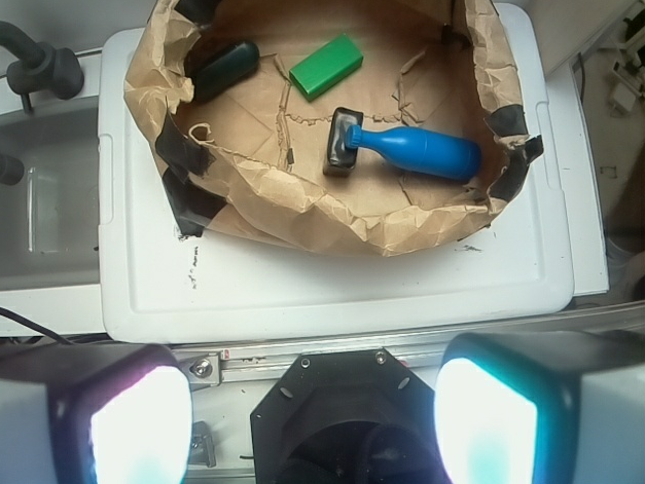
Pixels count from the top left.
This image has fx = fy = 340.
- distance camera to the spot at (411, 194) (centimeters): 29.5
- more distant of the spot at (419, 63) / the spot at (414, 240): spot at (419, 63)
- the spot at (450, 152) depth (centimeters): 26.6
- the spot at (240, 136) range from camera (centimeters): 29.4
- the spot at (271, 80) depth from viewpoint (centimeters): 30.1
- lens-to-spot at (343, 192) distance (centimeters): 29.2
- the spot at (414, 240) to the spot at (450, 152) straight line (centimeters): 10.7
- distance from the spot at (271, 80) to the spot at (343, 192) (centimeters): 12.2
